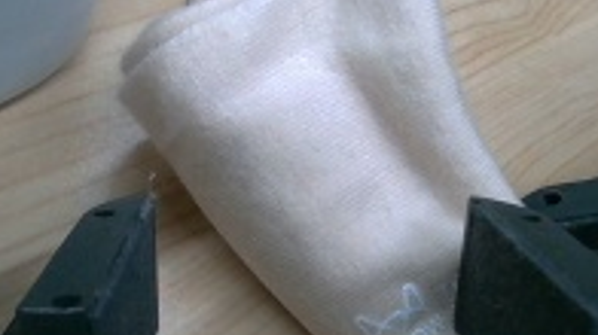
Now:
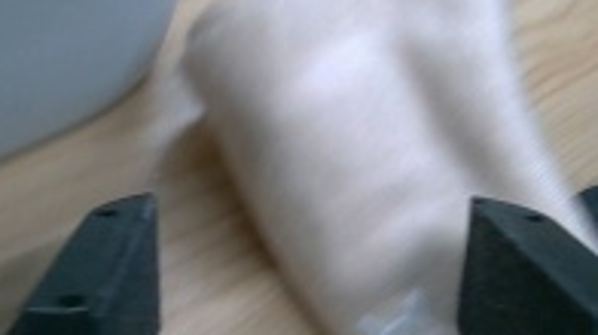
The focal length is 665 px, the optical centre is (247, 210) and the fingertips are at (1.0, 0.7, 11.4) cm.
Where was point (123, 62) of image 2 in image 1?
[44, 51]
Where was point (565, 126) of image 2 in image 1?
[497, 99]
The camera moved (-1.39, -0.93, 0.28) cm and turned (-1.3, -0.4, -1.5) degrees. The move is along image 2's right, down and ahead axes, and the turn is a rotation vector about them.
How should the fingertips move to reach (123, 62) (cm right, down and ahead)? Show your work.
Same point in image 1: (44, 51)
Lens distortion: small
With the camera's turn undone = (44, 51) rotated by (1.3, 0.4, 1.5) degrees = (52, 30)
Disparity in x = 52 - 123 = -71 px
Pixels from centre = 52 - 247 = -195 px
Depth = (focal length * move right - pixels from centre * move ahead) / disparity = (665 * (-1.39) - (-195) * 0.28) / (-71) = (-924.35 - (-54.6)) / (-71) = -869.75 / (-71) = 12.2 cm
Right of the camera = (x - centre x) * depth / focal length = (123 - 247) * 12.2 / 665 = -2.3 cm
Down from the camera = (y - centre y) * depth / focal length = (62 - 210) * 12.2 / 665 = -2.7 cm
Offset = (right, down, depth) - fingertips = (-2.3, -2.7, 12.2) - (1.0, 0.7, 11.4) = (-3.3, -3.4, 0.8) cm
Between the fingers? no
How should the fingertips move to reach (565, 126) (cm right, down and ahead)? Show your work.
Same point in image 1: (497, 99)
Lens distortion: small
With the camera's turn undone = (497, 99) rotated by (1.3, 0.4, 1.5) degrees = (506, 90)
Disparity in x = 506 - 565 = -59 px
Pixels from centre = 506 - 247 = 259 px
Depth = (focal length * move right - pixels from centre * move ahead) / disparity = (665 * (-1.39) - 259 * 0.28) / (-59) = (-924.35 - 72.52) / (-59) = -996.87 / (-59) = 16.9 cm
Right of the camera = (x - centre x) * depth / focal length = (565 - 247) * 16.9 / 665 = 8.1 cm
Down from the camera = (y - centre y) * depth / focal length = (126 - 210) * 16.9 / 665 = -2.1 cm
Offset = (right, down, depth) - fingertips = (8.1, -2.1, 16.9) - (1.0, 0.7, 11.4) = (7.1, -2.8, 5.5) cm
Between the fingers? no
